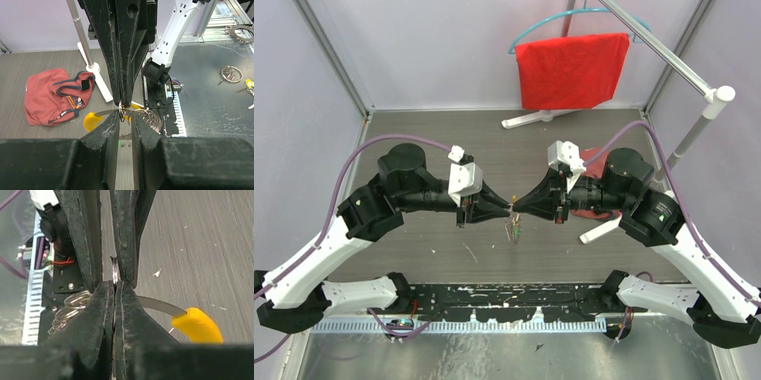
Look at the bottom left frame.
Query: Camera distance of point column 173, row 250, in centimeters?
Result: Depth: 64.3 cm.
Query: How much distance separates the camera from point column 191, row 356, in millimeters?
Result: Roughly 35 mm from the viewpoint.
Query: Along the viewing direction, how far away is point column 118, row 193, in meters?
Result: Maybe 0.139 m.
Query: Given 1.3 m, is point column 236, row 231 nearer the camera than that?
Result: Yes
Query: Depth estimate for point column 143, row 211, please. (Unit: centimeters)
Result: Looks like 17.5 cm.
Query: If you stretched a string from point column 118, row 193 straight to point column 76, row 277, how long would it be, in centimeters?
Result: About 48.6 cm.
